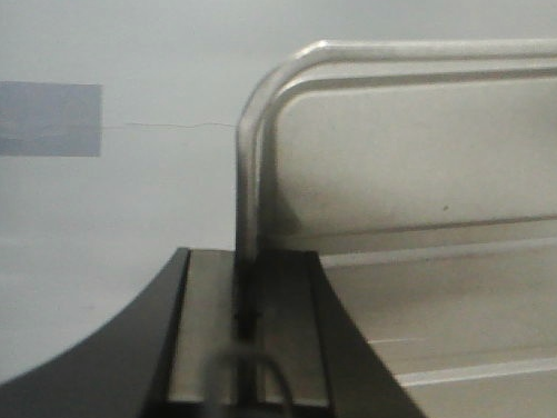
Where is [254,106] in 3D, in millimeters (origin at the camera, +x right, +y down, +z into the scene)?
(-5, -23, 123)

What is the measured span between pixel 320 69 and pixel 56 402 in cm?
9.1

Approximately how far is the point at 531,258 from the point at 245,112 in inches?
3.86

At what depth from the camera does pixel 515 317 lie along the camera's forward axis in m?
0.175

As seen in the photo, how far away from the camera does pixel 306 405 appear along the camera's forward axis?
75mm

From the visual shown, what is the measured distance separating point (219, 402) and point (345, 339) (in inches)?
0.87

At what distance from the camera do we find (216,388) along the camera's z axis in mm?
81

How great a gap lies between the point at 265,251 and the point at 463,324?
7.8 centimetres

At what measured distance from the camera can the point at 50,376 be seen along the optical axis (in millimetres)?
67

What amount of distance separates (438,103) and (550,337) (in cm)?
8.8

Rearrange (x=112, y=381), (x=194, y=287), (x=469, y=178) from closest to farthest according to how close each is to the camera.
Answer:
(x=112, y=381) < (x=194, y=287) < (x=469, y=178)

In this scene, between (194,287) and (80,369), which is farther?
(194,287)

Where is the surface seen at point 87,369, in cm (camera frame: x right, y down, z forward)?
(-2.4, 2.1, 7.0)

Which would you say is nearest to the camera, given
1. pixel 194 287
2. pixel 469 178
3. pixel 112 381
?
pixel 112 381

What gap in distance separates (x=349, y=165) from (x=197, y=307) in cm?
5.8

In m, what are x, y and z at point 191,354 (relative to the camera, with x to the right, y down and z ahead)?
(-0.013, 0.022, 0.086)

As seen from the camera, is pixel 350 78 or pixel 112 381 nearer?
pixel 112 381

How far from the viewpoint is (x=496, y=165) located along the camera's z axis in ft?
0.491

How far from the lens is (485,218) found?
15.3cm

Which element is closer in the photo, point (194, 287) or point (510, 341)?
point (194, 287)

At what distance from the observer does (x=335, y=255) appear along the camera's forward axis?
0.143 m

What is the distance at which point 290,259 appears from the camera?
0.383ft

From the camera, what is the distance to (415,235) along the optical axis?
149mm
